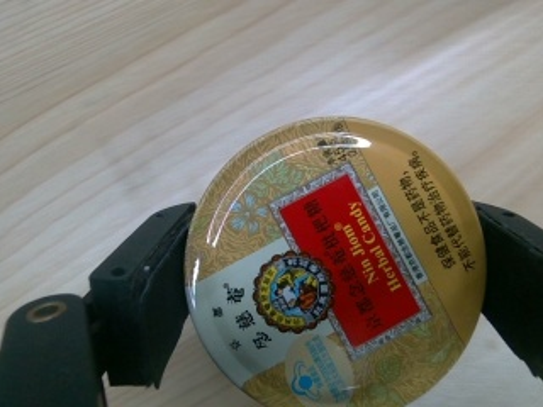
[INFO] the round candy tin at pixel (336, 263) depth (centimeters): 8
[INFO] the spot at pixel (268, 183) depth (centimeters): 8
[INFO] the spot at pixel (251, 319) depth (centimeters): 8
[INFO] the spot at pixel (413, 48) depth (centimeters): 14
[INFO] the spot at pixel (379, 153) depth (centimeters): 8
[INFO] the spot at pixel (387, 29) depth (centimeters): 14
